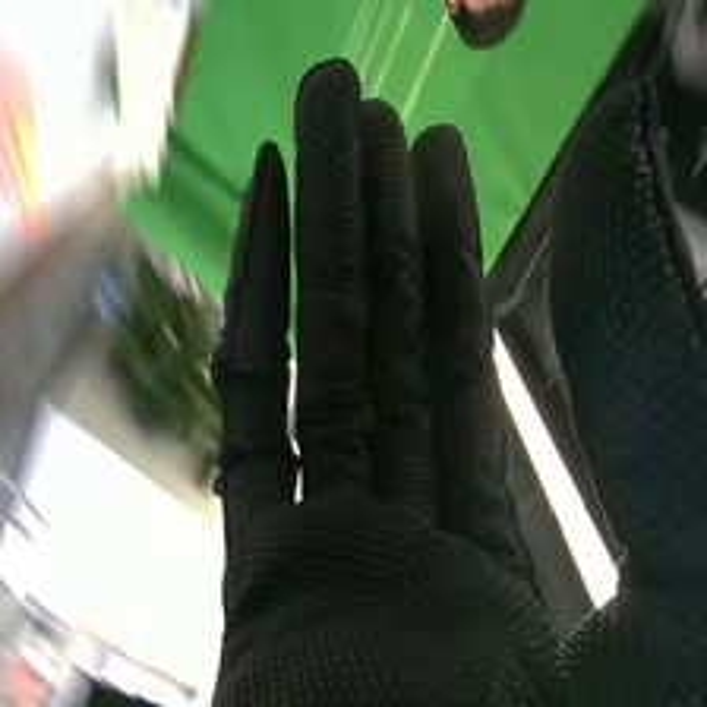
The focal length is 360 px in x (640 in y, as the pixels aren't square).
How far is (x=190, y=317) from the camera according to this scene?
2503 millimetres

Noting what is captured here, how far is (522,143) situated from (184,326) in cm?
219.7

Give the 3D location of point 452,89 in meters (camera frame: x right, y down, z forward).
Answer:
(0.341, -0.523, 1.265)

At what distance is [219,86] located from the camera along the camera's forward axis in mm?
1255

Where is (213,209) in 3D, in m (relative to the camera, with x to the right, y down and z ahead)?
(-0.562, -0.310, 1.388)

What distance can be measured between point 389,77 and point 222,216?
70.4cm

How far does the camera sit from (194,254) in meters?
1.407

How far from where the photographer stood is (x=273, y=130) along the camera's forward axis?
1292 millimetres

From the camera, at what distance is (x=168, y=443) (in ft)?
8.565

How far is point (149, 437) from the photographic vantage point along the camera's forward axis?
2581 mm

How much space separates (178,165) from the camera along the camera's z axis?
1335 millimetres

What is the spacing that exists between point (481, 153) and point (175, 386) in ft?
7.263

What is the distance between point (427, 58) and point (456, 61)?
10.4cm

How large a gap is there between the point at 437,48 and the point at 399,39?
5.25 inches

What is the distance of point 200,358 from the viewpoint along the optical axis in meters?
2.558

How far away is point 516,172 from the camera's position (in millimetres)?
1401

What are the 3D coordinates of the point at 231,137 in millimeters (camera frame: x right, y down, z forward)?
(-461, -443, 1309)

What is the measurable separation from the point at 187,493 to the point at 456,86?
2.460 m
